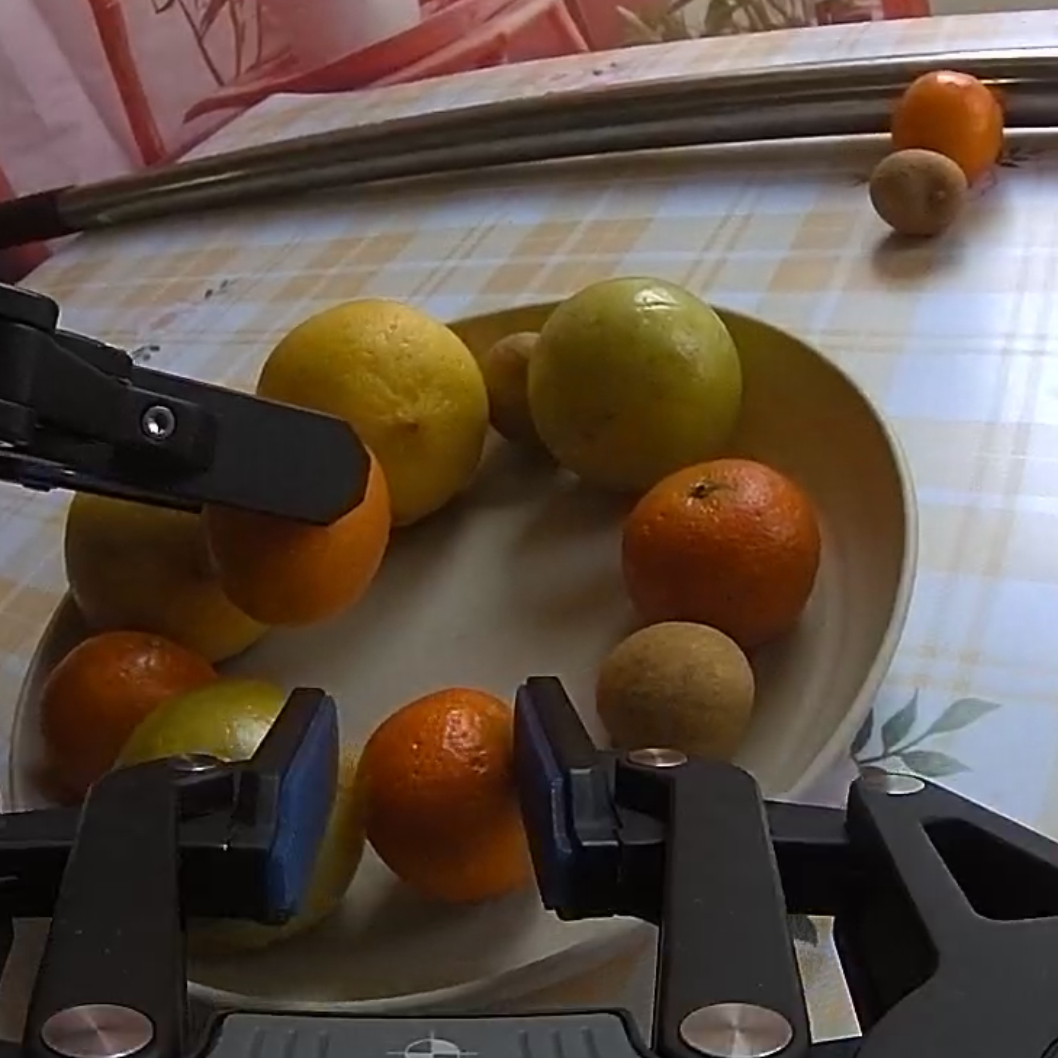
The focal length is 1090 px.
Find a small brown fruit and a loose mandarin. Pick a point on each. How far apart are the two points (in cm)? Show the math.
Small brown fruit: at (674, 688), depth ≈ 17.2 cm
Loose mandarin: at (949, 122), depth ≈ 29.1 cm
Offset in the image plane ≈ 18.4 cm
Depth offset = 29.1 - 17.2 = 11.9 cm
Total distance = sqrt(offset in the image plane^2 + depth offset^2) = sqrt(18.4^2 + 11.9^2) = 21.9 cm
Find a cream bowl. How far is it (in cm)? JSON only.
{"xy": [899, 507], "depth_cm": 17.9}
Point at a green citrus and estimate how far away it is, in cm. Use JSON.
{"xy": [630, 383], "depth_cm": 22.3}
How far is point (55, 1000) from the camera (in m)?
0.060
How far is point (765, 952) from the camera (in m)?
0.065
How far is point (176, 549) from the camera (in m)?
0.222
